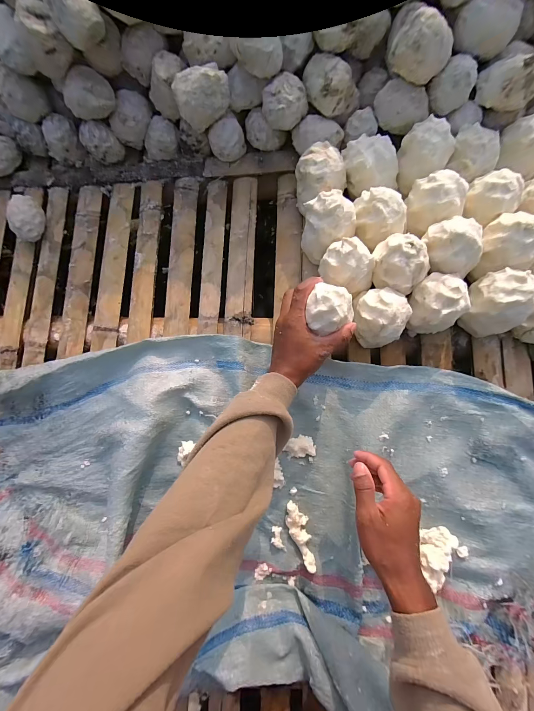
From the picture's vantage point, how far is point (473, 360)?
50.9 cm

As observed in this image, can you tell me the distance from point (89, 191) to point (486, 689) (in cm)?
93.1

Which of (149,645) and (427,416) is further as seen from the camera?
(427,416)

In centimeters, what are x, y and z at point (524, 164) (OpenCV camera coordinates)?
(40.8, -30.3, 45.9)

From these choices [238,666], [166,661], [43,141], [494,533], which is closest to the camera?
[166,661]

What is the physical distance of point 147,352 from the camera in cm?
52.7

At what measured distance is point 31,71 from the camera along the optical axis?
48.9 cm

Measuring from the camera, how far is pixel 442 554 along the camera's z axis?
1.440 ft

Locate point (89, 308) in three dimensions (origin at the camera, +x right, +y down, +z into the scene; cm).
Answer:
(-35.7, -9.4, 58.3)

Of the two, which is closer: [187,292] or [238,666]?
[238,666]

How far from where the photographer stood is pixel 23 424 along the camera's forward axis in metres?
0.531

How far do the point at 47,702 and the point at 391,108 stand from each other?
29.58 inches

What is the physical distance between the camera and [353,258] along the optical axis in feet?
1.413

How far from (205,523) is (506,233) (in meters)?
0.548

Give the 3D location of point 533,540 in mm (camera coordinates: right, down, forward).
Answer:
(403, 280, 438)

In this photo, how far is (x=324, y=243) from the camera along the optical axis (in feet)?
1.562

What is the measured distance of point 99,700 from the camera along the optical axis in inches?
6.42

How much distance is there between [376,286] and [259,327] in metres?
0.221

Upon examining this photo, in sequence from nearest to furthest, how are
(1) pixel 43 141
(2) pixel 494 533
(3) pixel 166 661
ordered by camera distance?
(3) pixel 166 661
(2) pixel 494 533
(1) pixel 43 141

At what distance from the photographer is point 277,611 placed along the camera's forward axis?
443 millimetres

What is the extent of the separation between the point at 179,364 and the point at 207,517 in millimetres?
312

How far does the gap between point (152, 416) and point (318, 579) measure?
1.244 ft
